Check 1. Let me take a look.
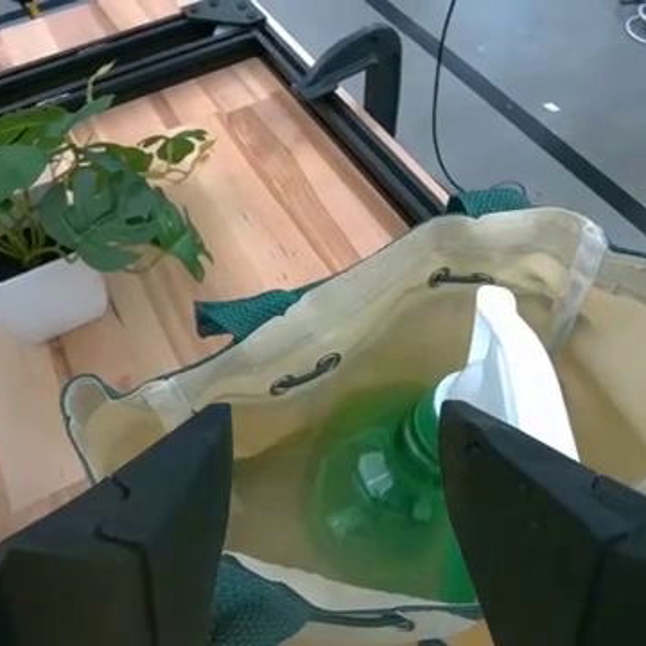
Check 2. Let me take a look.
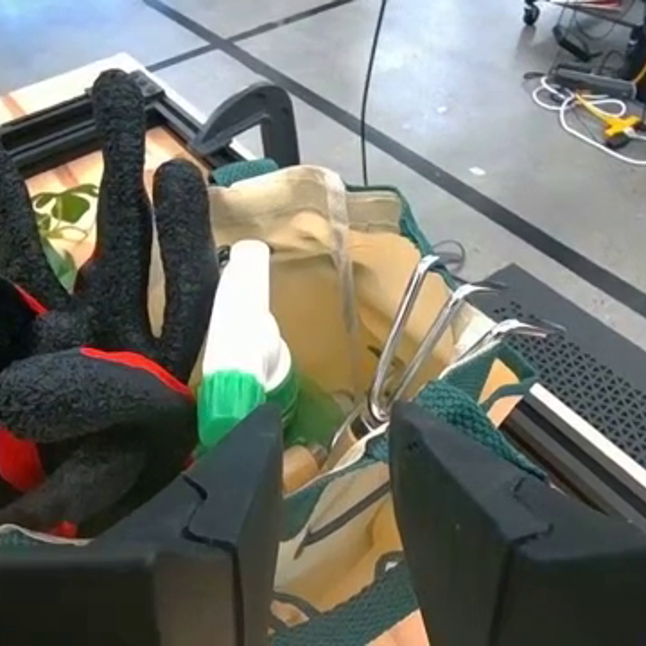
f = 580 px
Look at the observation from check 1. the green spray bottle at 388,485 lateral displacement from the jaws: 3.1 centimeters right
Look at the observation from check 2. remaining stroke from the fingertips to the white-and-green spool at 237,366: 2.8 centimeters
